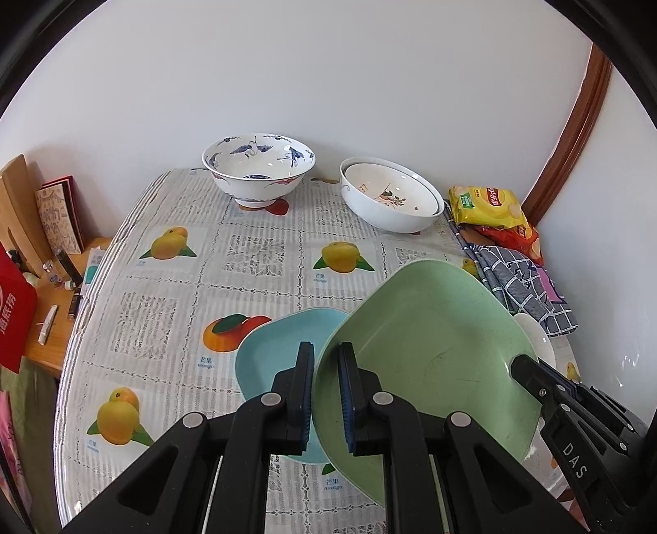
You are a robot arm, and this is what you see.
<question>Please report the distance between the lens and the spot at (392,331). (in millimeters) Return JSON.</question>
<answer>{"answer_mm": 140}</answer>
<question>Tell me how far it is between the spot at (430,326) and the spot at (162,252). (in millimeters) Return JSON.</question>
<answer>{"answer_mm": 333}</answer>
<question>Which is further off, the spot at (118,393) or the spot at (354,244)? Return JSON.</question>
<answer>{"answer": "spot at (354,244)"}</answer>
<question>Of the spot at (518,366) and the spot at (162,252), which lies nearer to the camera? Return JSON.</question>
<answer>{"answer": "spot at (518,366)"}</answer>
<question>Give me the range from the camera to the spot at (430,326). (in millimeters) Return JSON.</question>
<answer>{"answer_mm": 149}</answer>
